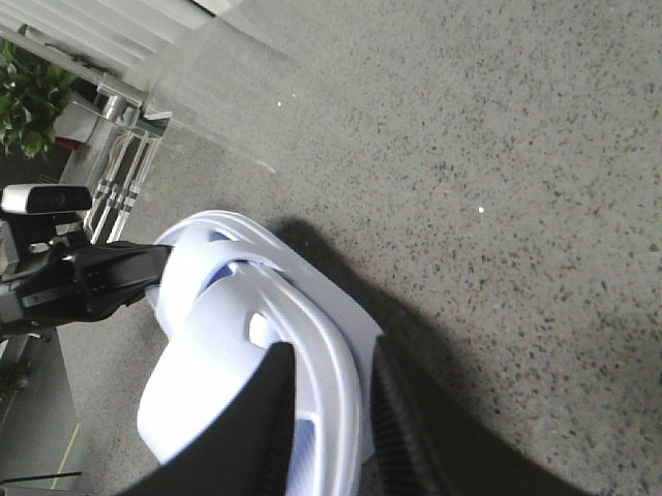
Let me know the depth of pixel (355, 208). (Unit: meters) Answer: About 0.343 meters.
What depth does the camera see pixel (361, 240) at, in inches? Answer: About 12.8 inches.
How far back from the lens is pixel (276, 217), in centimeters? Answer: About 42.8 centimeters.
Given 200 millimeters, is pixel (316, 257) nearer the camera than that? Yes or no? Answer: No.
